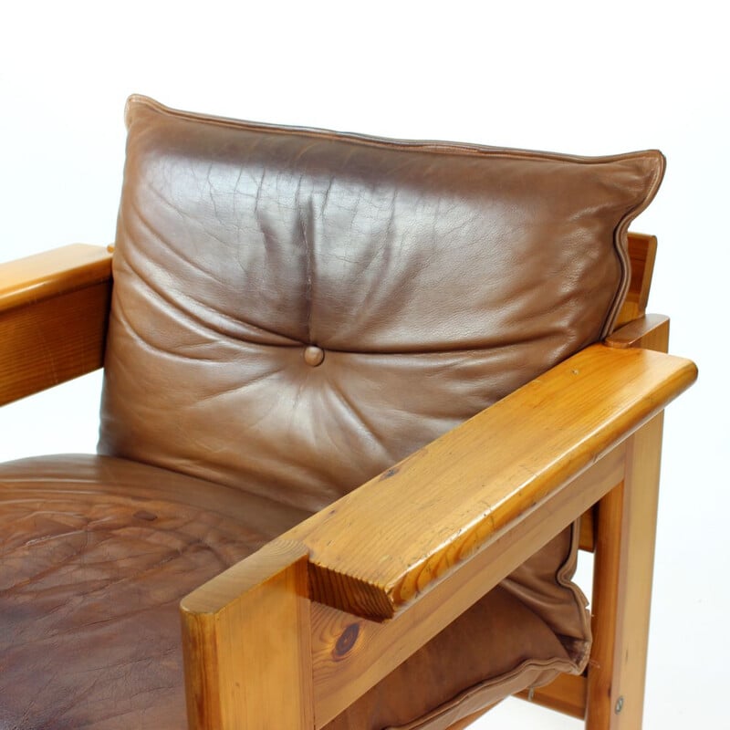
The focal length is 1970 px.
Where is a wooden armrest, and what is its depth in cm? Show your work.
Location: (478, 480)
Edge pixels: (197, 597), (672, 356)
Apparent size = √((672 - 197)² + (597 - 356)²) = 533 px
Actual size ≈ 44.2 cm
Distance from the camera = focal length × actual size / apparent size = 1970 × 44.2 / 533 = 163.4 cm
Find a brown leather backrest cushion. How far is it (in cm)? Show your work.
Location: (341, 293)
Edge pixels: (109, 338), (656, 188)
Apparent size = √((656 - 109)² + (338 - 188)²) = 567 px
Actual size ≈ 58.3 cm
Distance from the camera = focal length × actual size / apparent size = 1970 × 58.3 / 567 = 202.6 cm
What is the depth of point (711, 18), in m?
2.575
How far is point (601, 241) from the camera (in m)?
1.907
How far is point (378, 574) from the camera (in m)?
1.506
